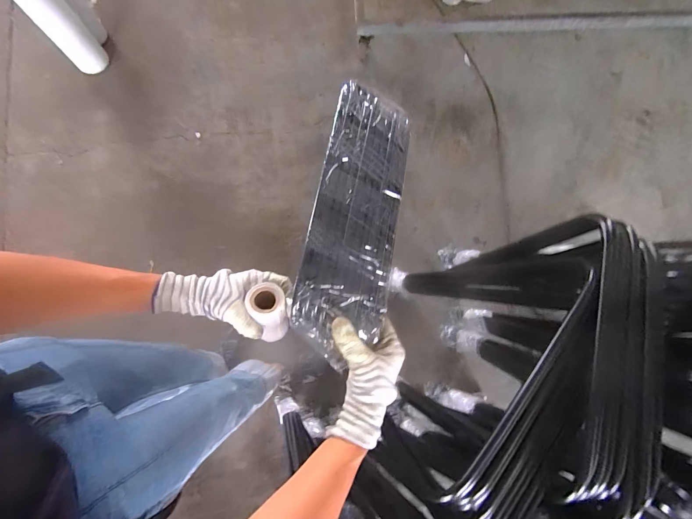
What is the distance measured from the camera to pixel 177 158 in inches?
51.46

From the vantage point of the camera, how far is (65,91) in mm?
1317

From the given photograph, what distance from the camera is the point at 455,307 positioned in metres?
1.167

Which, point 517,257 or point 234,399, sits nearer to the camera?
point 517,257

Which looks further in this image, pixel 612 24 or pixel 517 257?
pixel 612 24

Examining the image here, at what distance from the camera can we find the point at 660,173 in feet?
4.139

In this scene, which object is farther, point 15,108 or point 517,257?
point 15,108

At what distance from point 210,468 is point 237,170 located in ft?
3.349

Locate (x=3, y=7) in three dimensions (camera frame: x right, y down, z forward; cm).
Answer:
(-134.1, -98.7, 129.8)

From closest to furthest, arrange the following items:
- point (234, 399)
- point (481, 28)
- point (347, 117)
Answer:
1. point (347, 117)
2. point (234, 399)
3. point (481, 28)

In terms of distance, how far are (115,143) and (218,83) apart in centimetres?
46.4

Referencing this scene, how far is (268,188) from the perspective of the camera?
4.288ft

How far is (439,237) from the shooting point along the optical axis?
48.67 inches

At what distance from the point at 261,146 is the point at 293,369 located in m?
0.859

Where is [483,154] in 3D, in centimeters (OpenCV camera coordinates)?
(53.6, -41.0, 129.5)

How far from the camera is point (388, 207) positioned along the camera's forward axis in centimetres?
38.7

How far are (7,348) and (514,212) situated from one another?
133.5 centimetres

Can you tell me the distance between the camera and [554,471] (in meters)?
0.363

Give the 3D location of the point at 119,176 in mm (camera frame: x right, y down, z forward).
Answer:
(-859, -316, 1259)

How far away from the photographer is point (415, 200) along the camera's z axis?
1.288 m

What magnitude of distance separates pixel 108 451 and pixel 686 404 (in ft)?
2.291

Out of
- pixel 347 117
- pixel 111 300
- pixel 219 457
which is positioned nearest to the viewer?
pixel 111 300

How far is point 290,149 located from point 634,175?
4.269 feet
